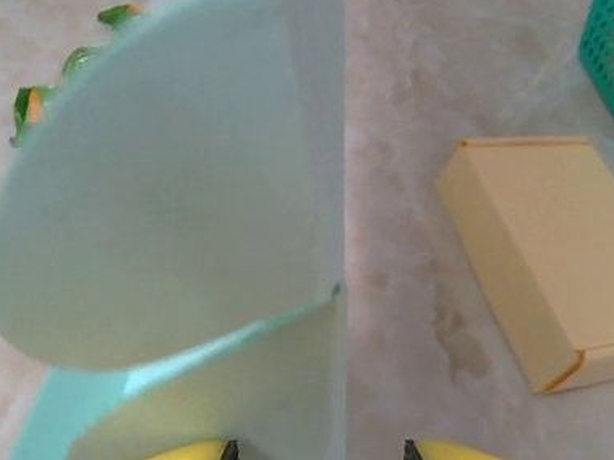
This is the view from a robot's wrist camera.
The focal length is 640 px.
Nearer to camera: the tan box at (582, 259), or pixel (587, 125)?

For the tan box at (582, 259) versus pixel (587, 125), closer to the camera is the tan box at (582, 259).

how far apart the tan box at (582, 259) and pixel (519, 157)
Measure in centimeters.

distance from the tan box at (582, 259) to pixel (519, 157) is roughly 7.7 centimeters

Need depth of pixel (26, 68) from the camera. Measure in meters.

Pixel (26, 68) is at a depth of 0.389 meters.

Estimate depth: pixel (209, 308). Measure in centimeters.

Seen from the camera, pixel (209, 308) lies at a depth of 7.2 centimeters.

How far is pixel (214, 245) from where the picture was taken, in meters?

The z-distance from the camera to pixel (214, 245) is 0.067 meters.

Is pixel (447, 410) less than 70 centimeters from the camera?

Yes

